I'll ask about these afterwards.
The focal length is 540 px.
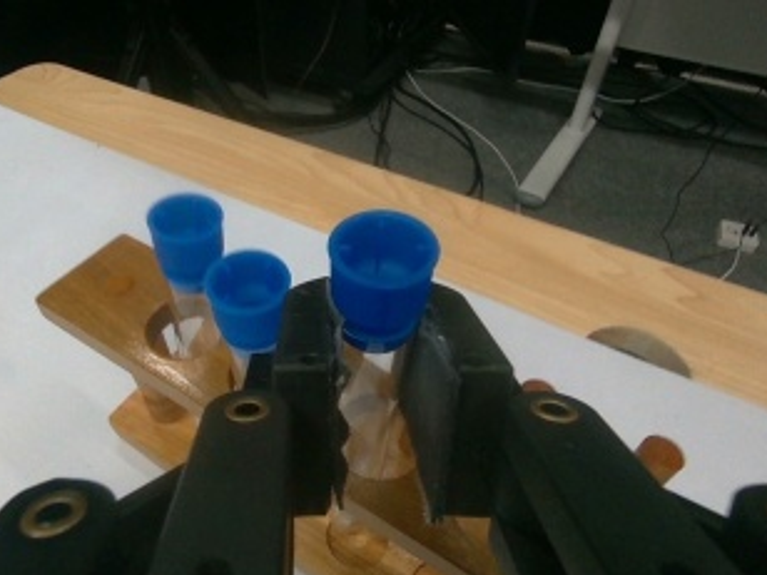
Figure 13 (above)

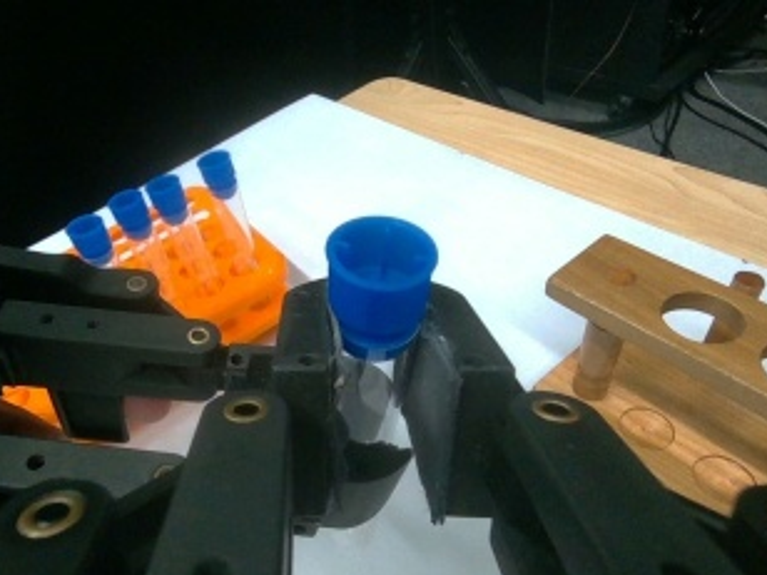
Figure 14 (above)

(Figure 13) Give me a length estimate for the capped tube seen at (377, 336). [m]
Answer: Approximately 0.019 m.
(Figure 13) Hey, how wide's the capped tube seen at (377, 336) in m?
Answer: Approximately 0.013 m.
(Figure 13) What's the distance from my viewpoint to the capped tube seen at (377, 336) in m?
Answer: Approximately 0.074 m.
